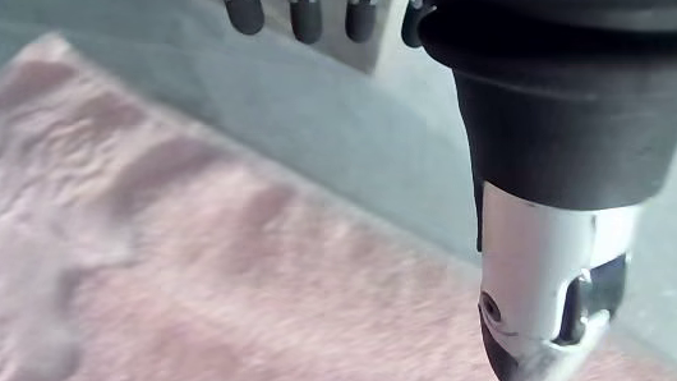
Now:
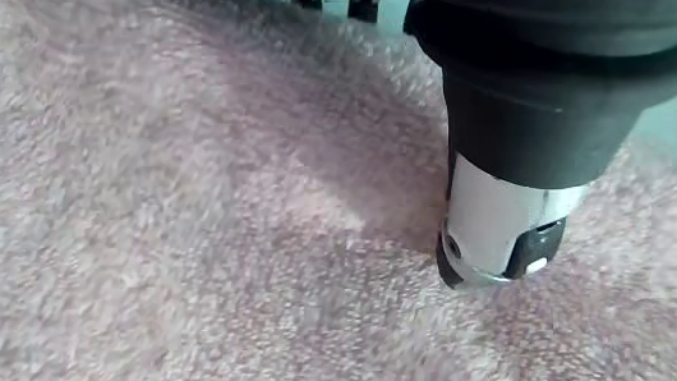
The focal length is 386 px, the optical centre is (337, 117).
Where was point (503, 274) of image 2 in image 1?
on the gripper
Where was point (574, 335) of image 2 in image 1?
out of view
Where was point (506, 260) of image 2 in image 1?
on the gripper
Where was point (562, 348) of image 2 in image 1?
out of view
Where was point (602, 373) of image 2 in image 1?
out of view
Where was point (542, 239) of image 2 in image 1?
on the gripper
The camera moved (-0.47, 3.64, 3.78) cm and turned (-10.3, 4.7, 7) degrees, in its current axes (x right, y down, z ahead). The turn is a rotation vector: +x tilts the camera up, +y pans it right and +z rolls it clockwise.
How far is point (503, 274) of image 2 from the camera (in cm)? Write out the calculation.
In image 1: it moves with the camera, so can't triangulate
Depth by eye ~ 10.0 cm
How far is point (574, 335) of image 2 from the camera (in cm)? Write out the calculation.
In image 1: out of view, so can't triangulate
Depth by eye ~ 10.9 cm
